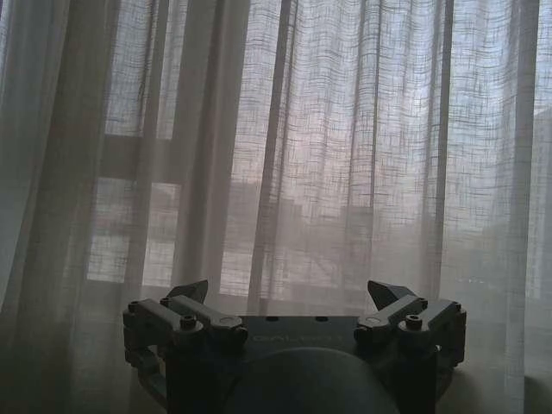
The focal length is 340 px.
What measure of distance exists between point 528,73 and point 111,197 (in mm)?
1040

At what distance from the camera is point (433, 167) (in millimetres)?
799

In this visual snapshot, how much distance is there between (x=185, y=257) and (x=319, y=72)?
56.0 cm

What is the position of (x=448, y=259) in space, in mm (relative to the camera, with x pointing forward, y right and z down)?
(821, 432, 119)

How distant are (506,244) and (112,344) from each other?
38.26 inches

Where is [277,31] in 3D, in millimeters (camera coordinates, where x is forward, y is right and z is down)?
(844, 15, -451)

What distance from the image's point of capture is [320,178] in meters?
0.839

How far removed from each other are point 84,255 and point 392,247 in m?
0.755

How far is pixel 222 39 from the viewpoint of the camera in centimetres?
83.8

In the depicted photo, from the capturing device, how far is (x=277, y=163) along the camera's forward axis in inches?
32.01

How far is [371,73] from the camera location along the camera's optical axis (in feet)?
2.571

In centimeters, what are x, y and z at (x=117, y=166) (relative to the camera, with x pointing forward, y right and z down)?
(81.7, -37.4, -10.6)

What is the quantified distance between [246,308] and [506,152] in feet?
2.403

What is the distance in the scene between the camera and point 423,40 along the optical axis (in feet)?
2.740

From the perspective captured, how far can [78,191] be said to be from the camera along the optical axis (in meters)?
0.825

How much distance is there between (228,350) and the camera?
0.368ft

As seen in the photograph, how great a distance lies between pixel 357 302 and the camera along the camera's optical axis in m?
0.775

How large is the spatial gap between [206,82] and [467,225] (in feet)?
2.423
